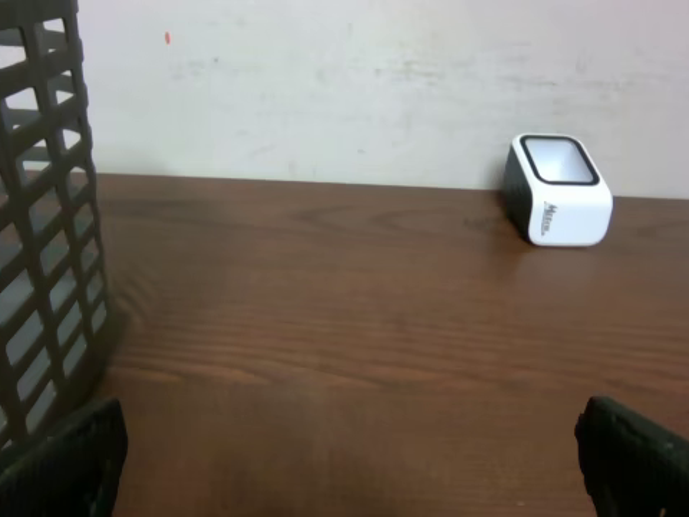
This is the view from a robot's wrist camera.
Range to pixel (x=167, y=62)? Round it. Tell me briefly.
The distance between the lens and pixel (x=167, y=62) is 55 cm.

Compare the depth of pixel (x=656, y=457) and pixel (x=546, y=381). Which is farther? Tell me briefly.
Given pixel (x=656, y=457) and pixel (x=546, y=381), the farther one from the lens is pixel (x=546, y=381).

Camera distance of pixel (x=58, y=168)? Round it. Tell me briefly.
From the viewpoint of this photo, pixel (x=58, y=168) is 23 cm away.

